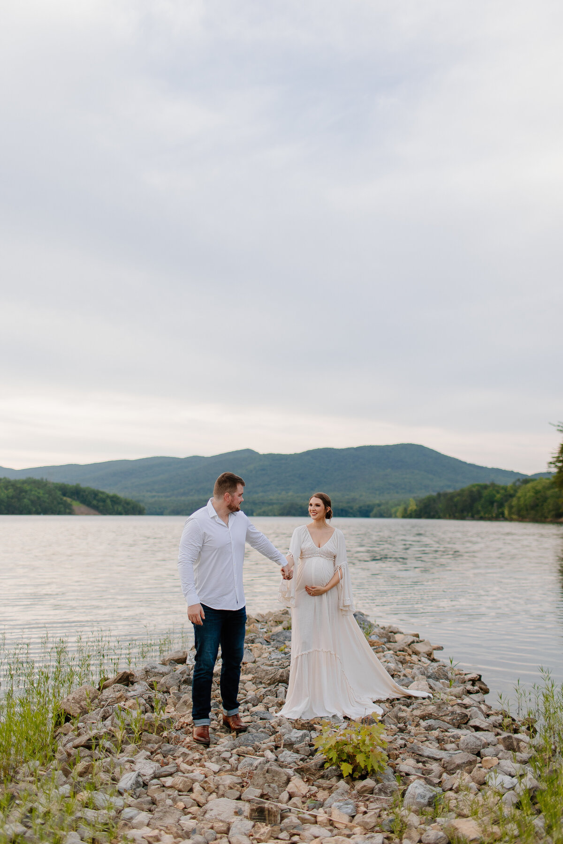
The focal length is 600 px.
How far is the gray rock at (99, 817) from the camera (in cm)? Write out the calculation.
Endpoints: (79, 812), (115, 816)
True span ~ 31.3 cm
Apparent span = sqrt((115 - 79)**2 + (816 - 812)**2) = 36 px
Depth = focal length * true span / apparent span = 600 * 31.3 / 36 = 521.7 cm
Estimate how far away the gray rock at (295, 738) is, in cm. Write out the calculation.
Endpoints: (283, 741), (310, 733)
True span ~ 33.8 cm
Apparent span = sqrt((310 - 283)**2 + (741 - 733)**2) = 28 px
Depth = focal length * true span / apparent span = 600 * 33.8 / 28 = 724.3 cm
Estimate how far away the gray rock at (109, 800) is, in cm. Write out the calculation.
Endpoints: (91, 799), (124, 799)
True span ~ 29.9 cm
Apparent span = 124 - 91 = 33 px
Depth = focal length * true span / apparent span = 600 * 29.9 / 33 = 543.6 cm
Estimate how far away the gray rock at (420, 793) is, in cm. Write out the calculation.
Endpoints: (421, 780), (405, 808)
True span ~ 30.1 cm
Apparent span = sqrt((421 - 405)**2 + (808 - 780)**2) = 32 px
Depth = focal length * true span / apparent span = 600 * 30.1 / 32 = 564.4 cm
